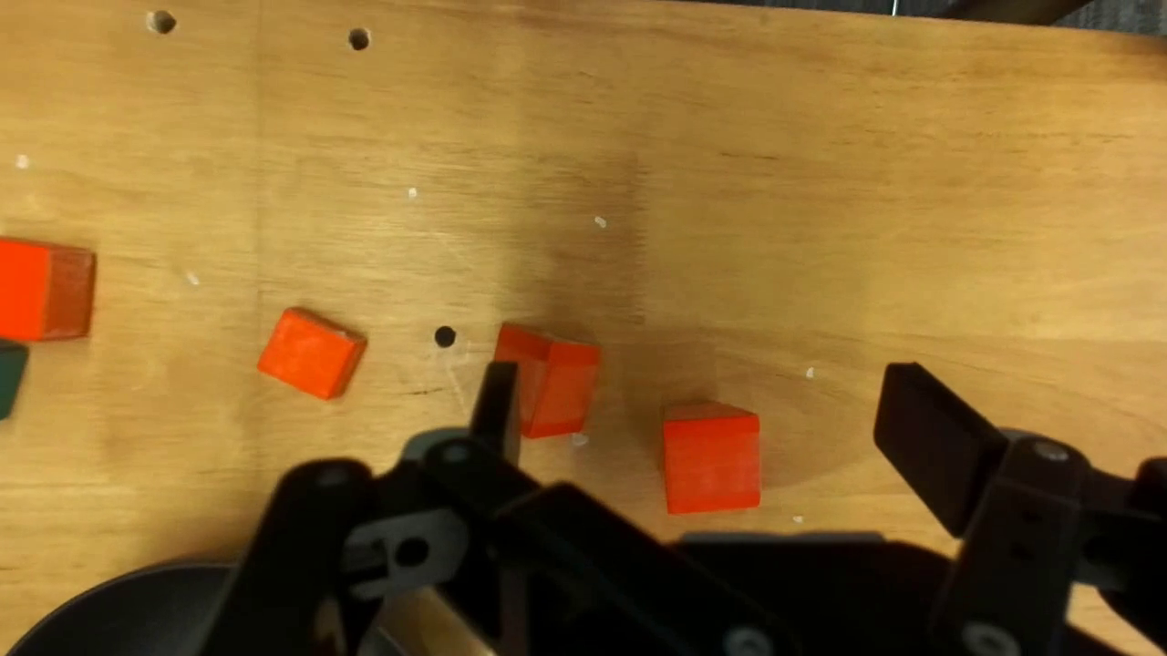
### To pass between the cube at (711, 429) and the green block at (14, 352) without going around either, which side of the cube at (711, 429) should the fingers skim past, right or left? Answer in JSON.
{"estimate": "left"}

### Which half of the frame is the better place to drop a tool that must not touch the small block at (46, 270), right or left? Answer in JSON.
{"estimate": "right"}

### Pushing the cube at (711, 429) away from the green block at (14, 352): left or right, camera view? Answer in JSON.
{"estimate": "right"}

### When a scanner sweeps this picture from top to bottom, does it reach the small block at (46, 270) later than the cube at (711, 429)? Answer in JSON.
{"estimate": "no"}

### Sorting the small block at (46, 270) and the cube at (711, 429) by pixel row counted from the top, largest first, which ends up first in the list: the cube at (711, 429) or the small block at (46, 270)? Answer in JSON.
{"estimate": "the cube"}

